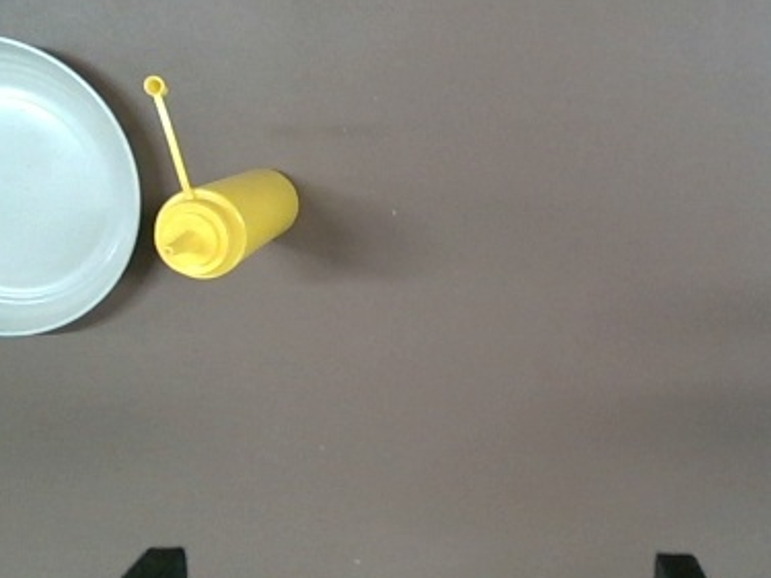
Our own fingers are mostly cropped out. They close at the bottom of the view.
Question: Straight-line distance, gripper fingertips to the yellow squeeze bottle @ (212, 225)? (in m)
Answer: 0.289 meters

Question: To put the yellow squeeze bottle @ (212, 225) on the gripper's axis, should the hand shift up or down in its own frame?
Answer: up

